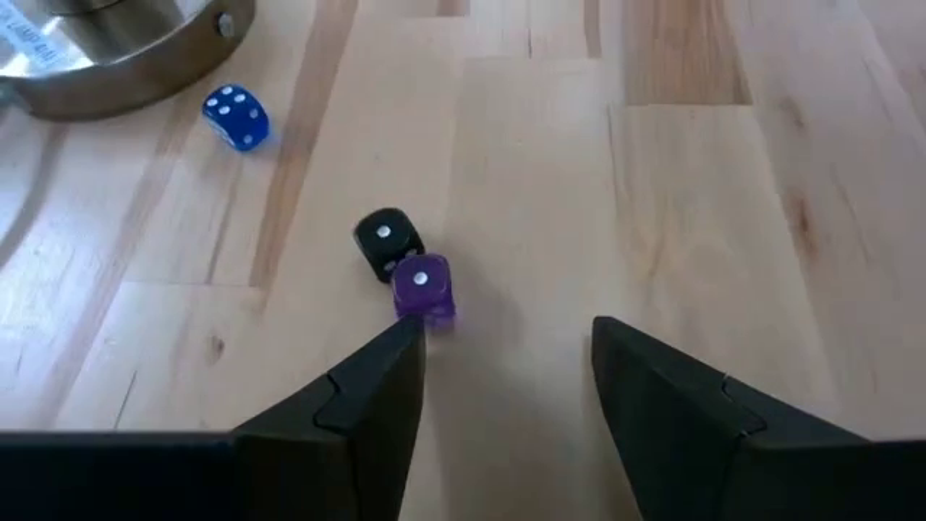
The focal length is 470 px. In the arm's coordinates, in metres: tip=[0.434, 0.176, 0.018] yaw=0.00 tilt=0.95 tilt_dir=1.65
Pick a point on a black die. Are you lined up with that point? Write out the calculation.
Black die: at (385, 242)
Going straight down, the gripper lands at: (509, 346)
Offset right in the picture ≈ -0.027 m
Offset up in the picture ≈ 0.020 m
Picture right, in the arm's axes = (cos(yaw), sin(yaw)) = (cos(0.00), sin(0.00)) = (1.000, 0.000)
Picture up, in the arm's axes = (-sin(yaw), cos(yaw)) = (0.000, 1.000)
Move = offset right × picture right + offset up × picture up = -0.027 × (1.000, 0.000) + 0.020 × (0.000, 1.000) = (-0.027, 0.020) m
New position = tip + move = (0.434, 0.176) + (-0.027, 0.020) = (0.407, 0.196) m
Length of the move = √((-0.027)² + 0.020²) = 0.034 m
Lined up (within 0.02 m)? 0.034 ≥ 0.02, so no
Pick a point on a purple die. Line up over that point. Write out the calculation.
Purple die: at (424, 290)
Going straight down, the gripper lands at: (509, 346)
Offset right in the picture ≈ -0.018 m
Offset up in the picture ≈ 0.008 m
Picture right, in the arm's axes = (cos(yaw), sin(yaw)) = (cos(0.00), sin(0.00)) = (1.000, 0.000)
Picture up, in the arm's axes = (-sin(yaw), cos(yaw)) = (0.000, 1.000)
Move = offset right × picture right + offset up × picture up = -0.018 × (1.000, 0.000) + 0.008 × (0.000, 1.000) = (-0.018, 0.008) m
New position = tip + move = (0.434, 0.176) + (-0.018, 0.008) = (0.416, 0.184) m
Length of the move = √((-0.018)² + 0.008²) = 0.01970 m
Lined up to begin with (within 0.02 m)? 0.01970 < 0.02, so yes
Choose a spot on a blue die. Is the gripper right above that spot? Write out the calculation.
Blue die: at (236, 117)
Going straight down, the gripper lands at: (509, 346)
Offset right in the picture ≈ -0.074 m
Offset up in the picture ≈ 0.065 m
Picture right, in the arm's axes = (cos(yaw), sin(yaw)) = (cos(0.00), sin(0.00)) = (1.000, 0.000)
Picture up, in the arm's axes = (-sin(yaw), cos(yaw)) = (0.000, 1.000)
Move = offset right × picture right + offset up × picture up = -0.074 × (1.000, 0.000) + 0.065 × (0.000, 1.000) = (-0.074, 0.065) m
New position = tip + move = (0.434, 0.176) + (-0.074, 0.065) = (0.360, 0.241) m
Length of the move = √((-0.074)² + 0.065²) = 0.098 m
Lined up (within 0.02 m)? 0.098 ≥ 0.02, so no
